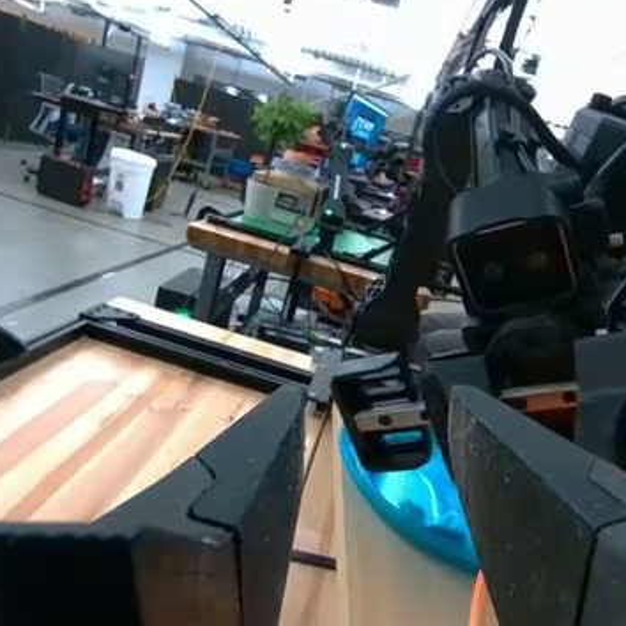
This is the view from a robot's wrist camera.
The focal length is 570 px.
| the teal-blue plate at [409, 503] lateral offset from jaws | right by 2.7 centimetres |
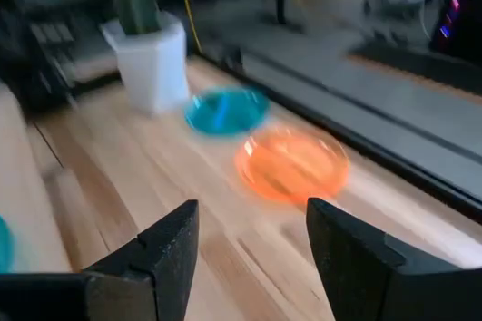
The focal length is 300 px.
| the orange plate at [292, 165] lateral offset from jaws | right by 8.7 centimetres |
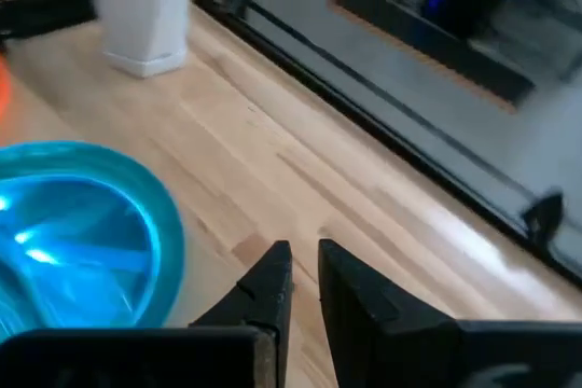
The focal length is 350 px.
| the blue plate at [39, 259] lateral offset from jaws | left by 13.7 centimetres |
